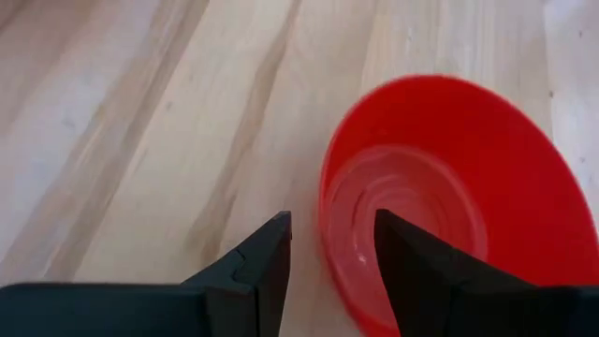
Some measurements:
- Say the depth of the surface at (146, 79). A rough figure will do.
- That's 14 cm.
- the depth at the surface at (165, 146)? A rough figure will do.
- Around 13 cm.
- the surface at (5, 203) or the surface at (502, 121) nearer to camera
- The surface at (5, 203) is in front.
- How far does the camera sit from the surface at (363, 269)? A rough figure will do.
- 14 cm, roughly.
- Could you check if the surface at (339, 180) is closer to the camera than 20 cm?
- yes
